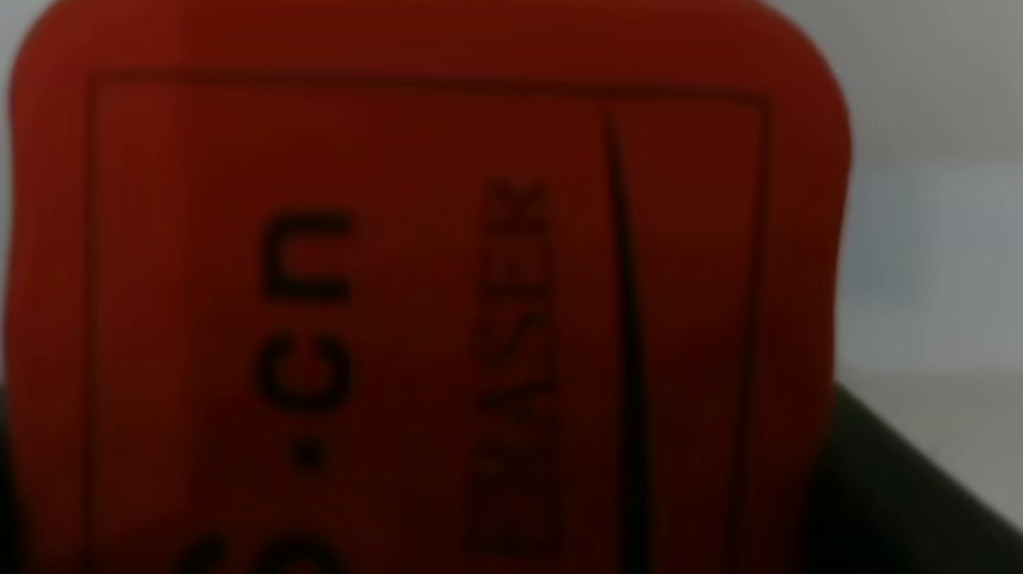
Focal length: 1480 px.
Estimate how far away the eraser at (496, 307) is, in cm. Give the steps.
Physical size ≈ 5.4 cm
Edges: (6, 292), (832, 318)
Size in the image = √((832 - 6)² + (318 - 292)²) = 826 px
Depth = focal length · physical size / size in the image = 1480 · 5.4 / 826 = 9.7 cm
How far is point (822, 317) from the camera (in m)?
0.098
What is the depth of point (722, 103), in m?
0.096
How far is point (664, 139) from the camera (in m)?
0.096
